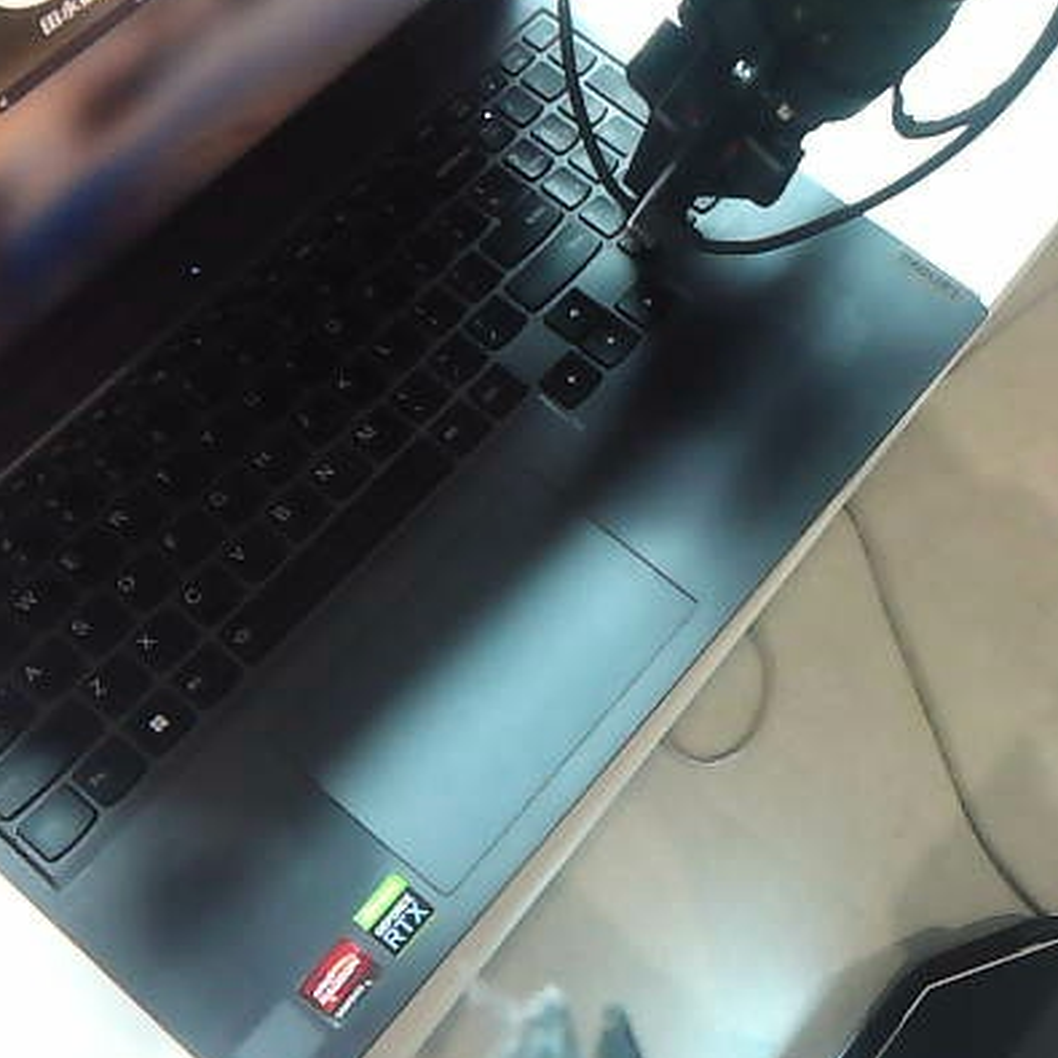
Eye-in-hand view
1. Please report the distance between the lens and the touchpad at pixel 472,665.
38.8 centimeters
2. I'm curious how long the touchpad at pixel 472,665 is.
11.8 centimeters
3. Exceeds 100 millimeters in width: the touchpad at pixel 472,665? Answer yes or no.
no
